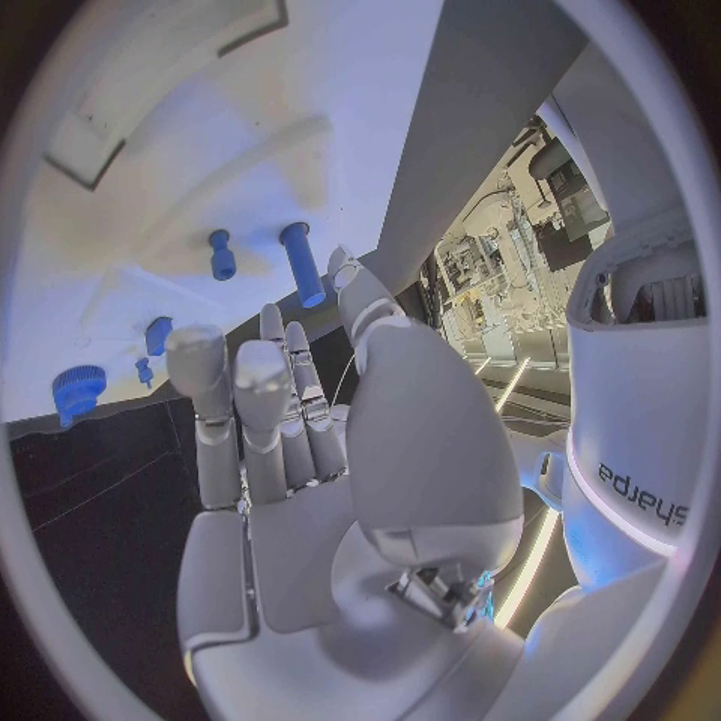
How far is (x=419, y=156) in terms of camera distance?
0.386 feet

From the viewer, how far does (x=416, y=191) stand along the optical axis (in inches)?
6.32

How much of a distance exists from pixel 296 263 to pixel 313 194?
37 millimetres

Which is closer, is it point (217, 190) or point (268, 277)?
point (217, 190)

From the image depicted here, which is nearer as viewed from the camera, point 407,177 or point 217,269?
point 217,269

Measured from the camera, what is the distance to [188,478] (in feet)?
1.975

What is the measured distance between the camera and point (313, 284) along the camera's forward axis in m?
0.120

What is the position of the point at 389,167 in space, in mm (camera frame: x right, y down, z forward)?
(26, -108, 117)

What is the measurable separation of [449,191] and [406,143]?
0.376 feet

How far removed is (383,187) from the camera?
0.136 m

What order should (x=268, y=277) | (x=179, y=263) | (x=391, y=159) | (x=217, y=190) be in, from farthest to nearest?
(x=268, y=277) > (x=391, y=159) > (x=179, y=263) > (x=217, y=190)

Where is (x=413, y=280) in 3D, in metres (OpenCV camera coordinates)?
(0.179, -0.189, 0.568)

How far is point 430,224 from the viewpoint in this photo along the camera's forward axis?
246 millimetres

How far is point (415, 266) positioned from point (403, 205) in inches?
10.84

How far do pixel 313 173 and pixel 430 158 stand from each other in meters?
0.098

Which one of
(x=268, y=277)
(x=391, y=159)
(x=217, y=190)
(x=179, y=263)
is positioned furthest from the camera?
(x=268, y=277)

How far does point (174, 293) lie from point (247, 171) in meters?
0.088

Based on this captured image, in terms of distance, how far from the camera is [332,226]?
150 millimetres

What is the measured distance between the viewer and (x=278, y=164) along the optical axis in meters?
0.076

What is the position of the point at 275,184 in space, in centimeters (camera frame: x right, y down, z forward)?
(-4.0, -7.3, 8.6)

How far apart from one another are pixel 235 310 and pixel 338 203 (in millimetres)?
134

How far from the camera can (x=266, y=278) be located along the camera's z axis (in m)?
0.166

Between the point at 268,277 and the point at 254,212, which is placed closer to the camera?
the point at 254,212
